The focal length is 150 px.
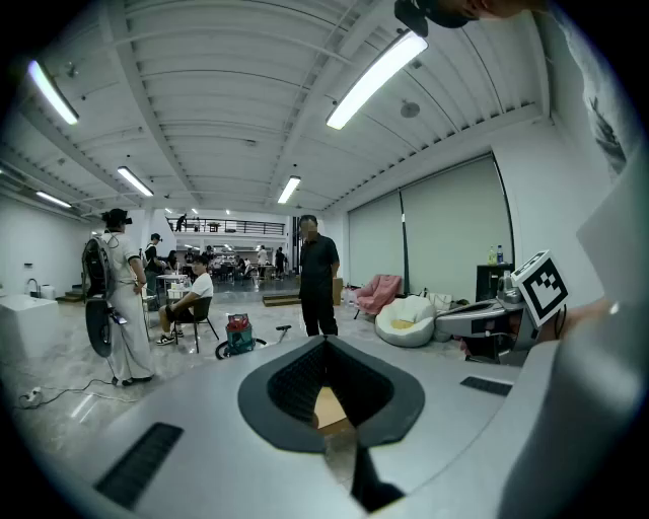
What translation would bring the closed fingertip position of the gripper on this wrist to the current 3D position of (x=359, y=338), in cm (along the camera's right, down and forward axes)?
(53.2, 107.3, 196.3)

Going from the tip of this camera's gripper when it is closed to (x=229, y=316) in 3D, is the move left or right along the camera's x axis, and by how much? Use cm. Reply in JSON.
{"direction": "left", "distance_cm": 121.7}

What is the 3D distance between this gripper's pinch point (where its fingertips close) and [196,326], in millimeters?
2201

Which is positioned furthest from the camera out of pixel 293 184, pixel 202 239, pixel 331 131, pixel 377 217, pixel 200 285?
pixel 202 239

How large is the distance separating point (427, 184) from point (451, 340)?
8.243 ft

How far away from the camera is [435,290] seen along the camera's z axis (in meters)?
2.130

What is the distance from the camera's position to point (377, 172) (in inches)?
108.52

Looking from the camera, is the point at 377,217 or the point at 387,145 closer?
the point at 387,145

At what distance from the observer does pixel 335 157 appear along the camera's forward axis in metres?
2.325

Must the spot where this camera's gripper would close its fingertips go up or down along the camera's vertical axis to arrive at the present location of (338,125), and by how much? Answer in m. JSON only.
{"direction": "up", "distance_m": 1.451}

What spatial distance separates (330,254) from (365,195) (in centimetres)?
235.3

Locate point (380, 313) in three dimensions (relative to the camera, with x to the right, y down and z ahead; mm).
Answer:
(925, 837, 2280)

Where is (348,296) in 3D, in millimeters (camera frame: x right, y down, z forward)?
(613, 842, 3565)

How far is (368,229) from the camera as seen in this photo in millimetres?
3533

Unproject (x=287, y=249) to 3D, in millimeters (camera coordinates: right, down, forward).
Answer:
(-1322, -429, 5691)

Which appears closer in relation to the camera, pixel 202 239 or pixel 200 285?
pixel 200 285

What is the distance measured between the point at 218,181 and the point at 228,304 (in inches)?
118.56

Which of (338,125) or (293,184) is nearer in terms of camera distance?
(338,125)

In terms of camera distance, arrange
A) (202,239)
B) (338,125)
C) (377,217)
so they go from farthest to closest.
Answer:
(202,239)
(377,217)
(338,125)

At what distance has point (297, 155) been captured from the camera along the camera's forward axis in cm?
223.6

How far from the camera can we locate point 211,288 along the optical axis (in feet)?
5.603

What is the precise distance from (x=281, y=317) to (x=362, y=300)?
162.5 cm

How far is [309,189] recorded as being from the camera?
11.286 feet

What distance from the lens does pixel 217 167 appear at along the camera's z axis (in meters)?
2.256

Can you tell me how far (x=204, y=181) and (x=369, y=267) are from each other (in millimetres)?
4186

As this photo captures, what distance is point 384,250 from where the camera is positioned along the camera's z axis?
122.75 inches

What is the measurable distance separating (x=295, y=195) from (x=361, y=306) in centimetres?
305.8
